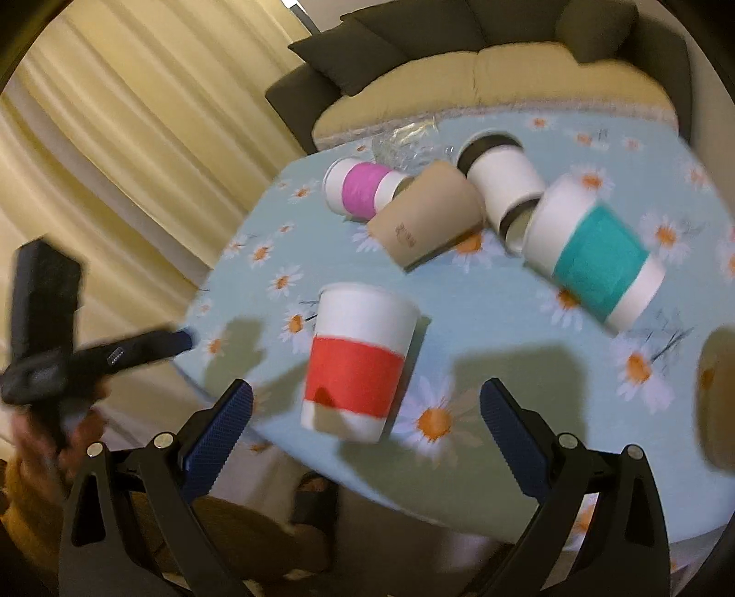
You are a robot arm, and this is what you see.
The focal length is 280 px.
(1) Where along the depth axis is the surface at (345, 96), counting from the camera?
Solution: 81.6 cm
(2) How far into the scene is the surface at (176, 316), counting from the camera?
Solution: 78.7 cm
(3) What is the distance between the camera and the surface at (244, 238)?
Solution: 47.4 cm
